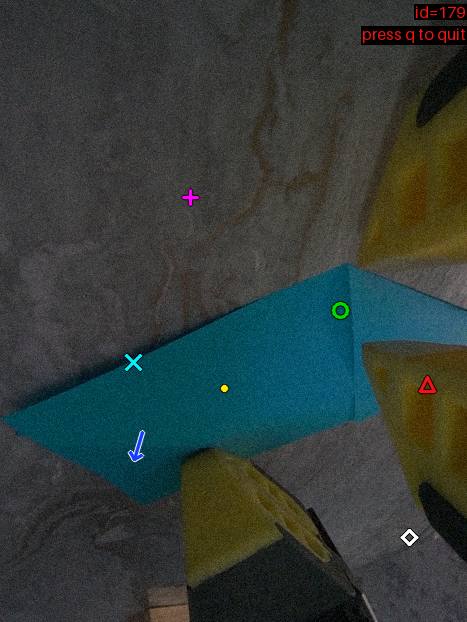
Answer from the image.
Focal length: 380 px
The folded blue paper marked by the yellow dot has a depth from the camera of 12.5 centimeters.
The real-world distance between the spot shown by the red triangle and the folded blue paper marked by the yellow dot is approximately 7.3 centimeters.
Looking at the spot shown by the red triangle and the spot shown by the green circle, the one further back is the spot shown by the green circle.
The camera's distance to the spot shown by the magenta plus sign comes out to 7.7 centimeters.
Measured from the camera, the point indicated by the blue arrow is 13.7 centimeters away.
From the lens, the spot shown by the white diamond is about 55.8 centimeters away.
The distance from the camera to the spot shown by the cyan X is 10.4 centimeters.
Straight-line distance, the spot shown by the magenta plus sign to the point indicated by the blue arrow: 10.2 centimeters.
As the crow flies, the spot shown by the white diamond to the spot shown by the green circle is 60.1 centimeters.
